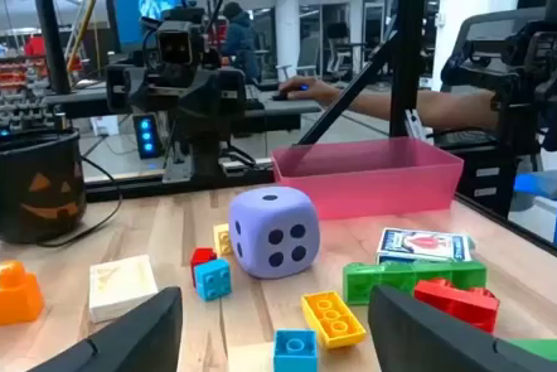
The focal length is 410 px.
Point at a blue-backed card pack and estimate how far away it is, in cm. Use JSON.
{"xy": [407, 246], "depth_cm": 43.5}
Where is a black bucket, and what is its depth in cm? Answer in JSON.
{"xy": [18, 170], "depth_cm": 51.3}
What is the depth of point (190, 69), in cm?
53.7
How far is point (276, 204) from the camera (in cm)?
42.0
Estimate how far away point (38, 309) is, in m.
0.41
